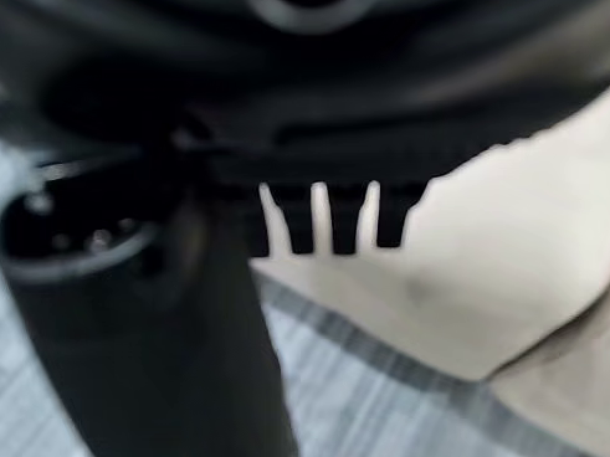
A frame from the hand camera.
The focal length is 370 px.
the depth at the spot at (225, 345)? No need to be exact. Maybe 8 cm.
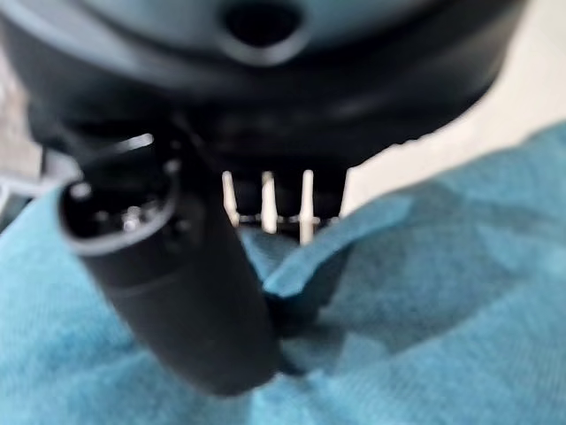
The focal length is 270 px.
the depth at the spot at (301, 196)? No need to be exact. Maybe 15 cm.
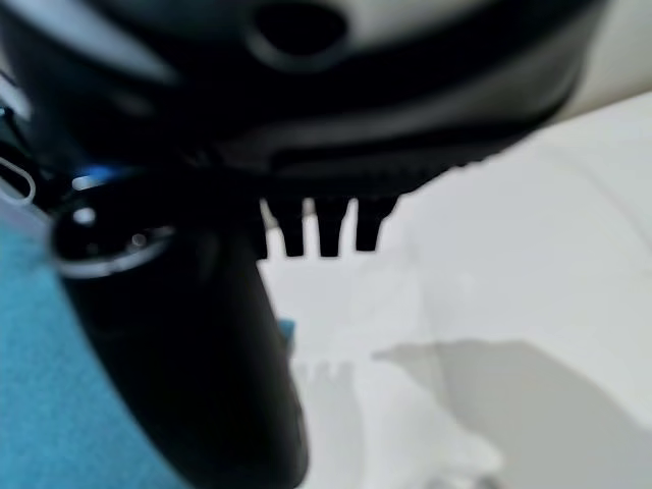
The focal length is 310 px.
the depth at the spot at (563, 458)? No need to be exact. Maybe 20 cm.
